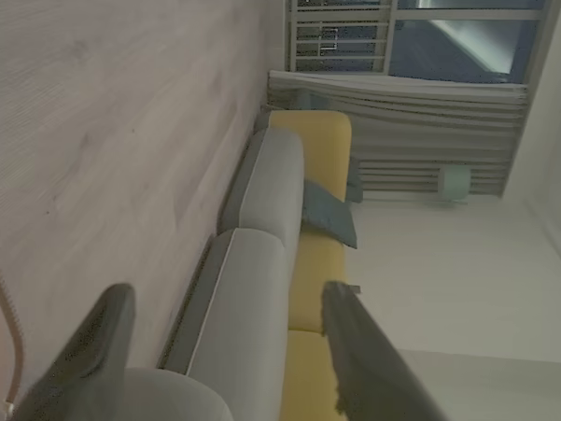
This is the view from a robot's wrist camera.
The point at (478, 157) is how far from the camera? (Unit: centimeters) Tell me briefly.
The z-distance from the camera to the point at (478, 157) is 436.0 cm.

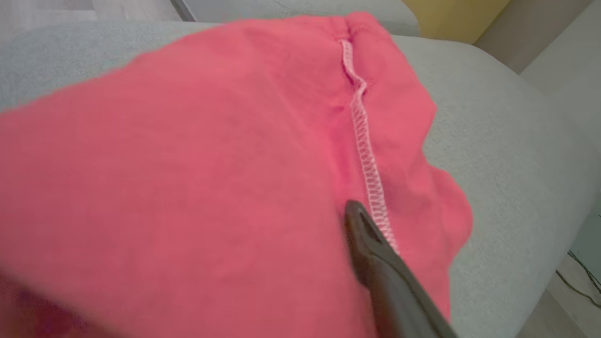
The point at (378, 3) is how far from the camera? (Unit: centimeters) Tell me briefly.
The z-distance from the camera to the point at (378, 3) is 84.2 cm.

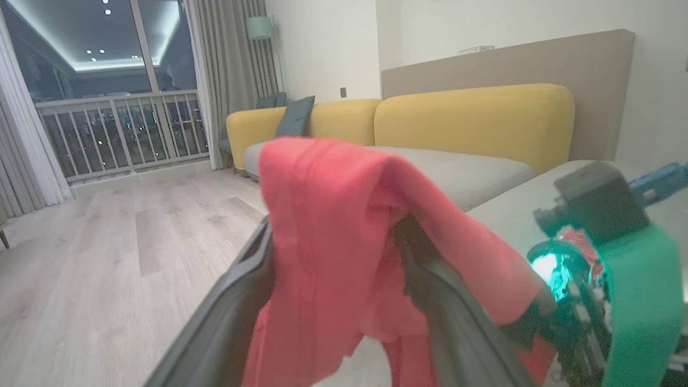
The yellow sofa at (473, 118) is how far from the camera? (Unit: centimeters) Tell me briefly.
The z-distance from the camera to the yellow sofa at (473, 118) is 154.5 cm.

